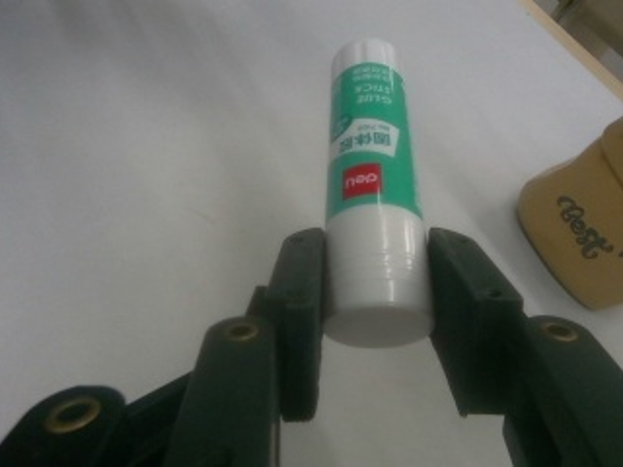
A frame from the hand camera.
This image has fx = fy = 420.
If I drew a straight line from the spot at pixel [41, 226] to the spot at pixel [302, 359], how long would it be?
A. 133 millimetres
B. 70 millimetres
A. 133 millimetres
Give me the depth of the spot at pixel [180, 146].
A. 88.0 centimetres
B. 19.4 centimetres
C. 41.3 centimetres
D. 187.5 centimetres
B. 19.4 centimetres
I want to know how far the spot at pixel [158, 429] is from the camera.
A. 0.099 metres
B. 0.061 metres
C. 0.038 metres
B. 0.061 metres
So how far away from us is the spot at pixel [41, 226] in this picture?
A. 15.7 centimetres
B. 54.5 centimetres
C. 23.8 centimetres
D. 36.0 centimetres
A. 15.7 centimetres
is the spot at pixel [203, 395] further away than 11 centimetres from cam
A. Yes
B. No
B. No
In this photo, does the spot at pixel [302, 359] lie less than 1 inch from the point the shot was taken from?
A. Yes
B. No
B. No
